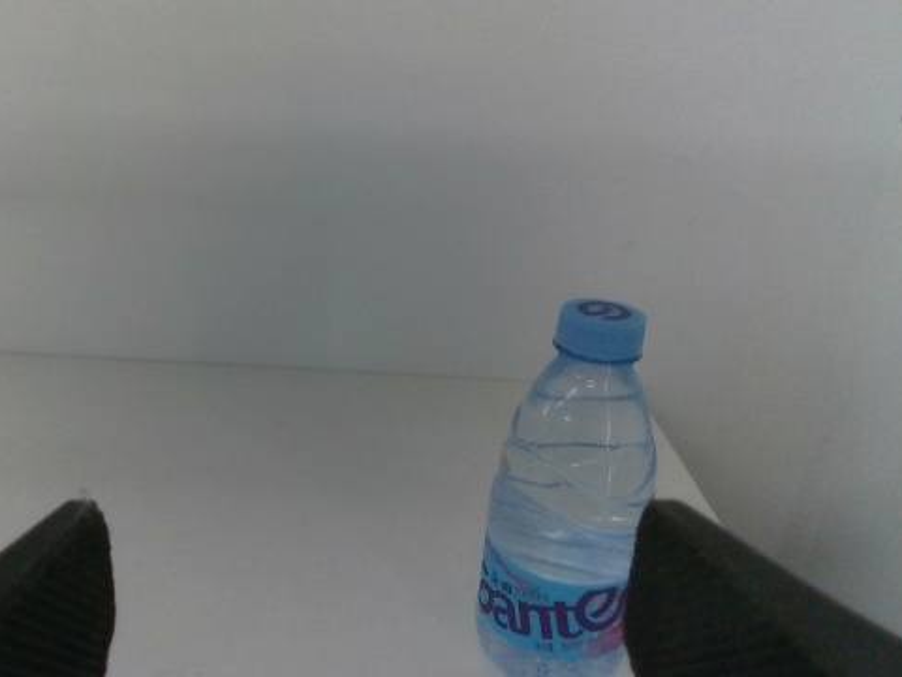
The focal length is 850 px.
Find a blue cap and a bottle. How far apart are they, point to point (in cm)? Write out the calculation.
Blue cap: at (600, 326), depth ≈ 31.0 cm
Bottle: at (572, 495), depth ≈ 32.6 cm
Gap across the image ≈ 6.5 cm
Depth gap = 32.6 - 31.0 = 1.6 cm
Straight-line distance = √(gap across the image² + depth gap²) = √(6.5² + 1.6²) = 6.7 cm
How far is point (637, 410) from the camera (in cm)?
32.5
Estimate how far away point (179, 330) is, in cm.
65.0
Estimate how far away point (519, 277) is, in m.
0.62
